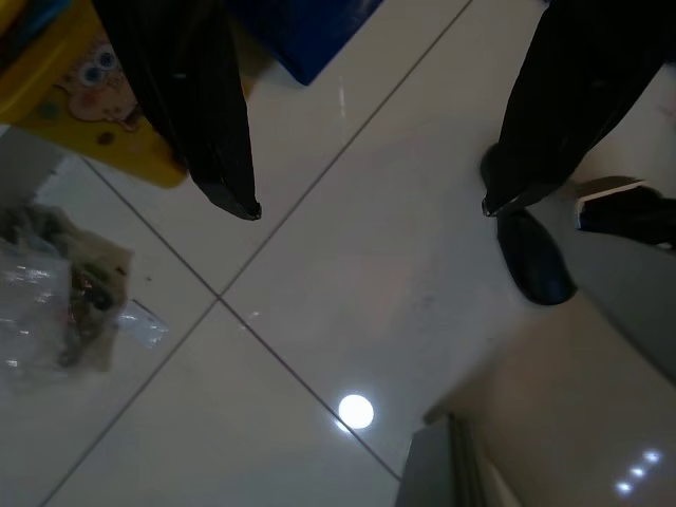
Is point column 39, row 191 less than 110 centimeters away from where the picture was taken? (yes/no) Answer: yes
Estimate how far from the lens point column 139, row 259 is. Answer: From the look of it, point column 139, row 259 is 56.5 centimeters from the camera.
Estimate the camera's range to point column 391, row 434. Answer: Measured from the camera, point column 391, row 434 is 50.9 centimeters away.
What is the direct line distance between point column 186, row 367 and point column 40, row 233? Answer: The direct distance between point column 186, row 367 and point column 40, row 233 works out to 25.8 centimeters.
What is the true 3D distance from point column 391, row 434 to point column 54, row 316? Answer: Taking depth into account, point column 391, row 434 and point column 54, row 316 are 42.3 centimeters apart.
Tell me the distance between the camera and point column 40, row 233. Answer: In camera coordinates, point column 40, row 233 has a depth of 54.0 centimeters.
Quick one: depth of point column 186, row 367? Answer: The distance between the lens and point column 186, row 367 is 54.9 centimeters.
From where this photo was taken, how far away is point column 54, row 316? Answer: The camera is separated from point column 54, row 316 by 48.1 centimeters.
